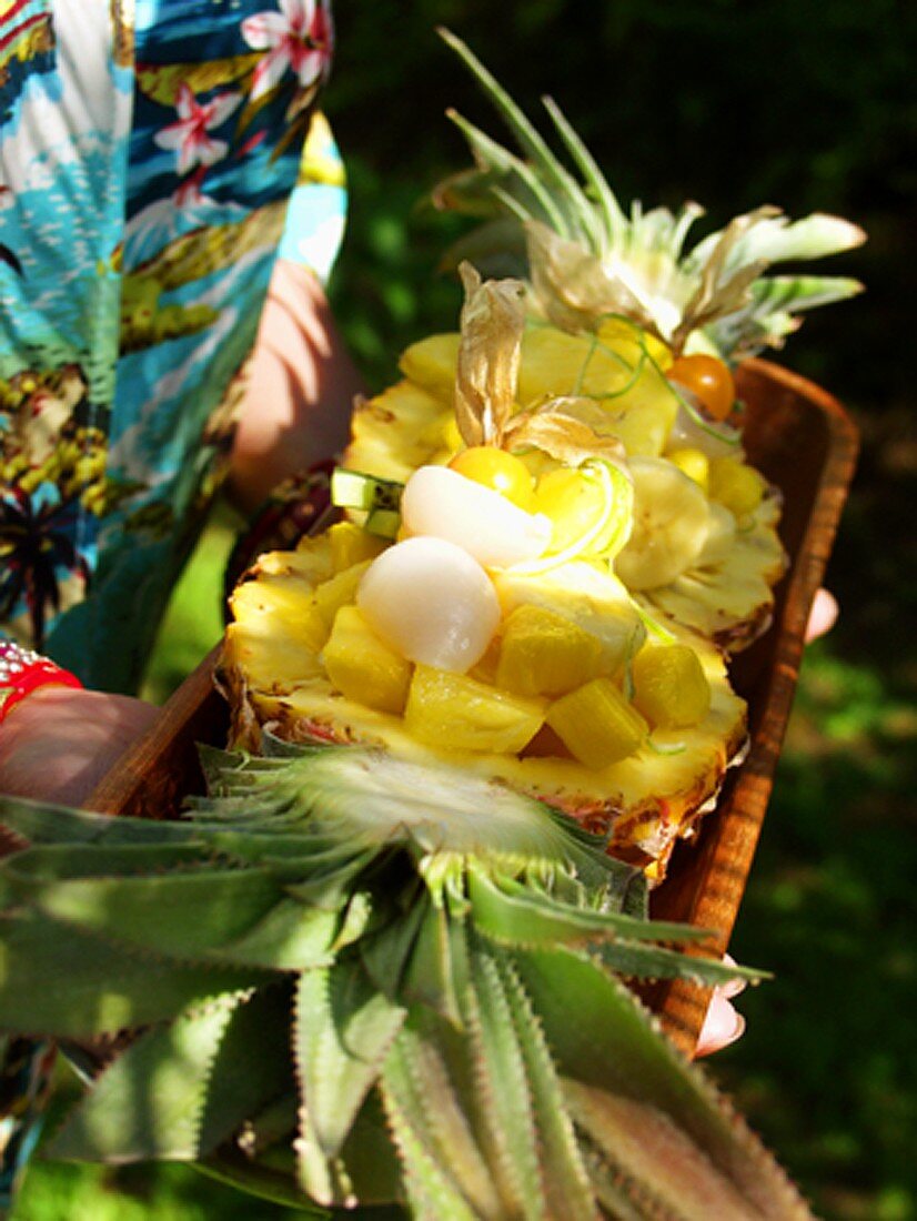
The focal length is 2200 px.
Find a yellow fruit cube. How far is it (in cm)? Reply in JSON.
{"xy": [469, 713], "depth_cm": 46.4}
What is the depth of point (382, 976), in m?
0.409
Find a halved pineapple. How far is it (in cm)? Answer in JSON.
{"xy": [486, 708], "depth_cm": 46.4}
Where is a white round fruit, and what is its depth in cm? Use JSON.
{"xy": [472, 517], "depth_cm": 48.6}
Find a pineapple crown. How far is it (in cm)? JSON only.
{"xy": [635, 242], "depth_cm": 65.6}
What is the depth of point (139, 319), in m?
0.569
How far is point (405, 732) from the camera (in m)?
0.469
